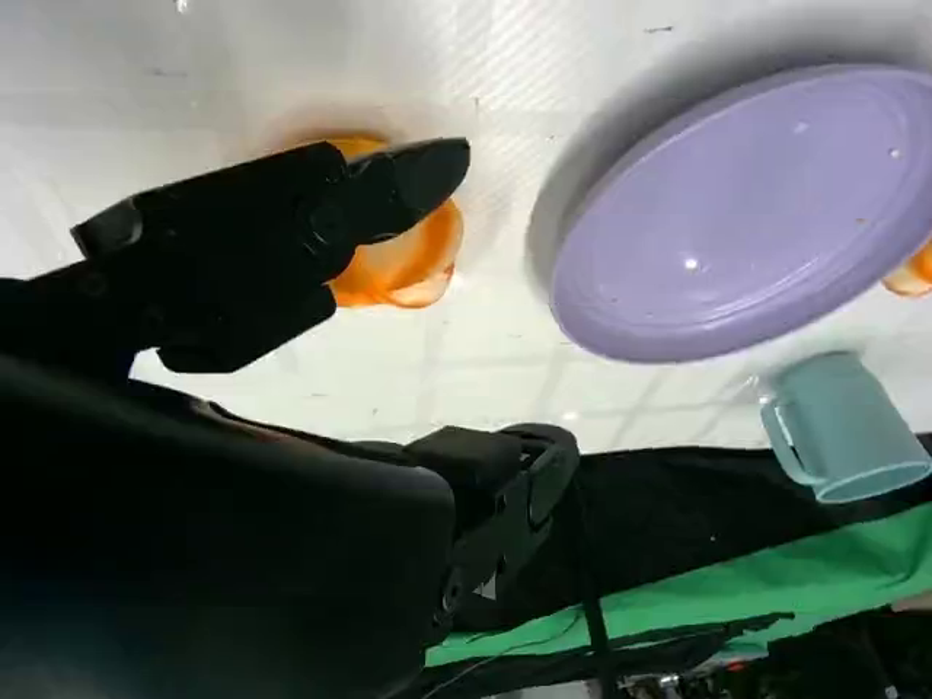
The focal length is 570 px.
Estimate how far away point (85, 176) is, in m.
0.221
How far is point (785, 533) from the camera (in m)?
0.876
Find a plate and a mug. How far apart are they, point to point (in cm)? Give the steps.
Plate: pixel (775, 200), depth: about 27.9 cm
Mug: pixel (842, 443), depth: about 39.6 cm
Difference in the image plane: about 17.7 cm
Depth difference = 39.6 - 27.9 = 11.7 cm
Total distance = sqrt(difference in the image plane^2 + depth difference^2) = sqrt(17.7^2 + 11.7^2) = 21.2 cm
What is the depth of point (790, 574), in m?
0.855
